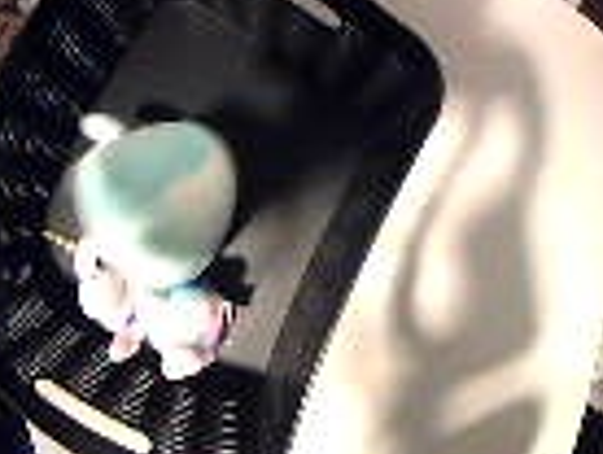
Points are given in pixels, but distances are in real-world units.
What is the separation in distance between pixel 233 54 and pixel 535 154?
1.224 ft

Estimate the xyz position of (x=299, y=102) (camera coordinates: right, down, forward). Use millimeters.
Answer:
(-8, -118, 319)

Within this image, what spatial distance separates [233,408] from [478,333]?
280 millimetres

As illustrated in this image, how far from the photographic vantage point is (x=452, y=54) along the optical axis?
0.324 metres

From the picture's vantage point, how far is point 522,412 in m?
0.354

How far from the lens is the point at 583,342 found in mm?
356

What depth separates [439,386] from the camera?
345 mm

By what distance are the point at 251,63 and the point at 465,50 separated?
24.3 cm

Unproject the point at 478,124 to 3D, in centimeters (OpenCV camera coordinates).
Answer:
(19.6, -12.3, 33.0)

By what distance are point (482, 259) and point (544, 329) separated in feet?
0.508

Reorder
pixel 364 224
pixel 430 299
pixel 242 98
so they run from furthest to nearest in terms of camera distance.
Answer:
pixel 430 299
pixel 242 98
pixel 364 224

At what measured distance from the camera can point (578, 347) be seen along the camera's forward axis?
14.01 inches

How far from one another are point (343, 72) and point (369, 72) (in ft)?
0.110

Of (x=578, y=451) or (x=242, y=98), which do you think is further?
(x=578, y=451)

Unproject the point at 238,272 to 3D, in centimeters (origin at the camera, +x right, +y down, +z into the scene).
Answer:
(-6.0, 4.1, 32.3)

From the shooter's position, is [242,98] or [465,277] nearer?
[242,98]

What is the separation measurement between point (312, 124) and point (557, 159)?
0.327m

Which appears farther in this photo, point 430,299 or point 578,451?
point 578,451

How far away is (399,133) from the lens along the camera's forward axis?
0.241 m

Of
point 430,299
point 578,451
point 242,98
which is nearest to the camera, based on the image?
point 242,98

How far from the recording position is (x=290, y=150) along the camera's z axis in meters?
0.321

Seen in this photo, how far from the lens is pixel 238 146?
31.7 cm

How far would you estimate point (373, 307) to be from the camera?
336 mm
